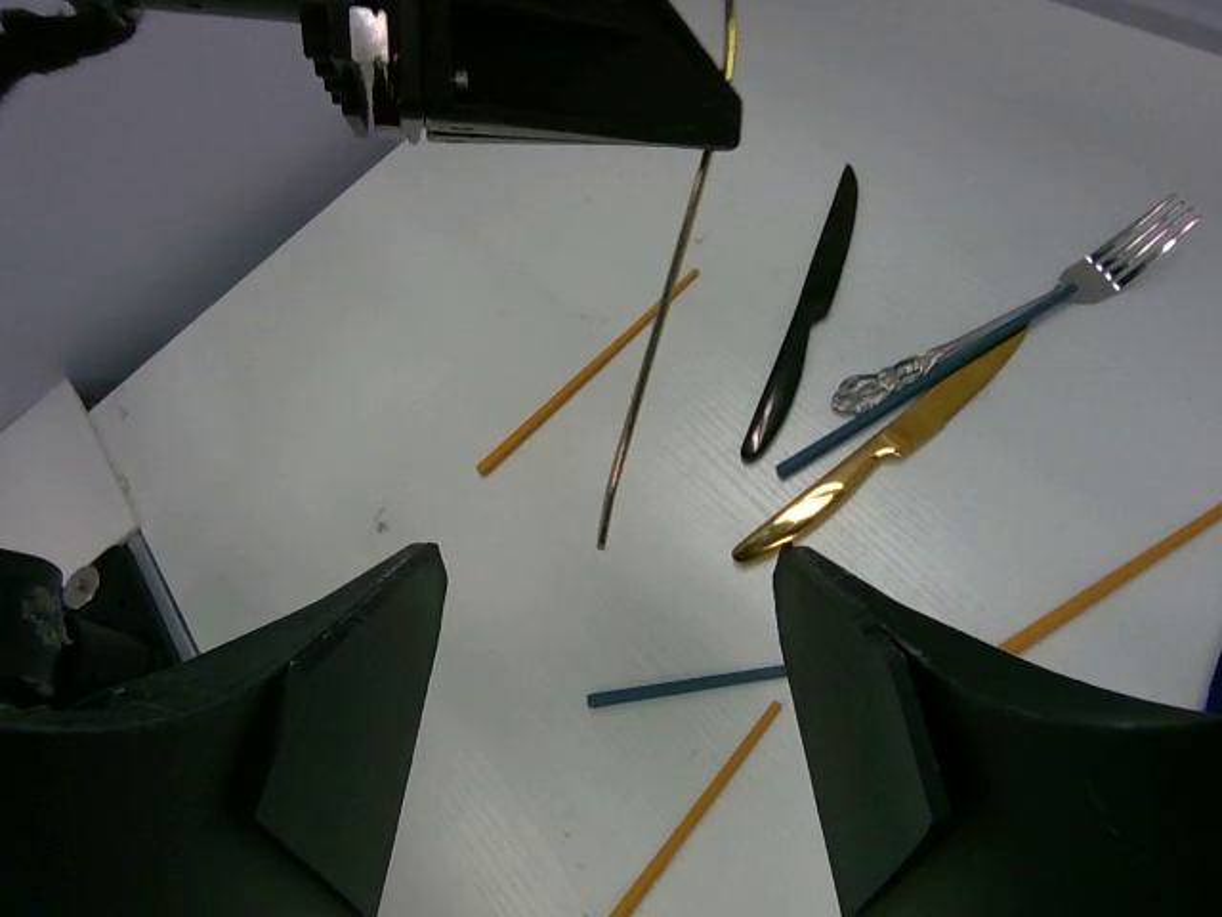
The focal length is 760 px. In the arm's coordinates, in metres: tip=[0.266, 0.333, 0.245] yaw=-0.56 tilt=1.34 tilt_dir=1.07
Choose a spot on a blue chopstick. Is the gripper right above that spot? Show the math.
Blue chopstick: pixel (688, 686)
Going straight down, the gripper lands at: (748, 725)
Gap right in the picture: about -0.027 m
Gap up in the picture: about 0.019 m
Picture right, in the arm's axes = (cos(yaw), sin(yaw)) = (cos(-0.56), sin(-0.56)) = (0.847, -0.531)
Picture up, in the arm's axes = (-sin(yaw), cos(yaw)) = (0.531, 0.847)
Move = gap right * picture right + gap up * picture up = -0.027 * (0.847, -0.531) + 0.019 * (0.531, 0.847) = (-0.013, 0.030) m
Target = tip + move = (0.266, 0.333) + (-0.013, 0.030) = (0.253, 0.363) m
Length of the move = sqrt((-0.013)^2 + 0.030^2) = 0.033 m
Lined up (within 0.02 m)? 0.033 >= 0.02, so no
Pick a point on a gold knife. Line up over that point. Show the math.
Gold knife: pixel (879, 459)
Going straight down, the gripper lands at: (748, 725)
Gap right in the picture: about 0.080 m
Gap up in the picture: about 0.129 m
Picture right, in the arm's axes = (cos(yaw), sin(yaw)) = (cos(-0.56), sin(-0.56)) = (0.847, -0.531)
Picture up, in the arm's axes = (-sin(yaw), cos(yaw)) = (0.531, 0.847)
Move = gap right * picture right + gap up * picture up = 0.080 * (0.847, -0.531) + 0.129 * (0.531, 0.847) = (0.136, 0.067) m
Target = tip + move = (0.266, 0.333) + (0.136, 0.067) = (0.402, 0.400) m
Length of the move = sqrt(0.136^2 + 0.067^2) = 0.152 m
Lined up already (within 0.02 m)? 0.152 >= 0.02, so no
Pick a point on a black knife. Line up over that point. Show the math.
Black knife: pixel (802, 316)
Going straight down, the gripper lands at: (748, 725)
Gap right in the picture: about 0.052 m
Gap up in the picture: about 0.226 m
Picture right, in the arm's axes = (cos(yaw), sin(yaw)) = (cos(-0.56), sin(-0.56)) = (0.847, -0.531)
Picture up, in the arm's axes = (-sin(yaw), cos(yaw)) = (0.531, 0.847)
Move = gap right * picture right + gap up * picture up = 0.052 * (0.847, -0.531) + 0.226 * (0.531, 0.847) = (0.164, 0.164) m
Target = tip + move = (0.266, 0.333) + (0.164, 0.164) = (0.430, 0.497) m
Length of the move = sqrt(0.164^2 + 0.164^2) = 0.232 m
Lined up already (within 0.02 m)? 0.232 >= 0.02, so no
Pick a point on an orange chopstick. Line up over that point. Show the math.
Orange chopstick: pixel (690, 824)
Going straight down, the gripper lands at: (748, 725)
Gap right in the picture: about -0.030 m
Gap up in the picture: about -0.043 m
Picture right, in the arm's axes = (cos(yaw), sin(yaw)) = (cos(-0.56), sin(-0.56)) = (0.847, -0.531)
Picture up, in the arm's axes = (-sin(yaw), cos(yaw)) = (0.531, 0.847)
Move = gap right * picture right + gap up * picture up = -0.030 * (0.847, -0.531) + (-0.043) * (0.531, 0.847) = (-0.048, -0.020) m
Target = tip + move = (0.266, 0.333) + (-0.048, -0.020) = (0.218, 0.313) m
Length of the move = sqrt((-0.048)^2 + (-0.020)^2) = 0.052 m
Lined up already (within 0.02 m)? 0.052 >= 0.02, so no
